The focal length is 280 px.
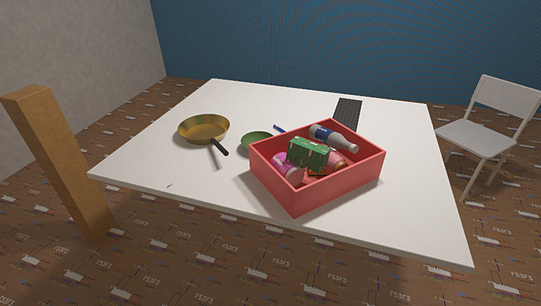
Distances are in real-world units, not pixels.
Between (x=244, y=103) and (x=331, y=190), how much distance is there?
0.850 metres

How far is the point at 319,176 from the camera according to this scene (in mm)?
1065

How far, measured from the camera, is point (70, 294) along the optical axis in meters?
1.643

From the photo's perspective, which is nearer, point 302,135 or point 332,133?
point 332,133

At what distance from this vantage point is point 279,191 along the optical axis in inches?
36.56

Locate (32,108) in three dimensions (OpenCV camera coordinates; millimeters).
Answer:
(-1185, -221, 1389)

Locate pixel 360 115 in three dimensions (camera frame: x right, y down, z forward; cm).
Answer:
(47.1, -19.6, 146.8)

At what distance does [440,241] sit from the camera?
2.716ft

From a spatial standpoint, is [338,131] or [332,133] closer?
[332,133]

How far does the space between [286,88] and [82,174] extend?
1.370m

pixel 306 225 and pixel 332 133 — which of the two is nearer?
pixel 306 225

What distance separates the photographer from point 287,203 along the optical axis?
0.900 m

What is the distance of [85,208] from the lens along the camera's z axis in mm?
1793

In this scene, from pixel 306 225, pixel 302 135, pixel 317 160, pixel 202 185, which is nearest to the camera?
pixel 306 225

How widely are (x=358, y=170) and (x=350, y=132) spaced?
212 millimetres

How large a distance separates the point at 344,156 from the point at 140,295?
4.685 ft

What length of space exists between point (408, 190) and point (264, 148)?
54.8 centimetres

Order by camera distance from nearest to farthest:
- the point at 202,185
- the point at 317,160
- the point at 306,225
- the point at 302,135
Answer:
the point at 306,225 → the point at 317,160 → the point at 202,185 → the point at 302,135

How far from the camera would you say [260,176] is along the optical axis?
103.1cm

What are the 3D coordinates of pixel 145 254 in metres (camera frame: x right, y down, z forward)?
(-0.835, 0.678, 1.859)

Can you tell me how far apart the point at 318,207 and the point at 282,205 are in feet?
0.397

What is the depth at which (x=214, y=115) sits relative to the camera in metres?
1.391

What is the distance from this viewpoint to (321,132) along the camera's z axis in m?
1.079
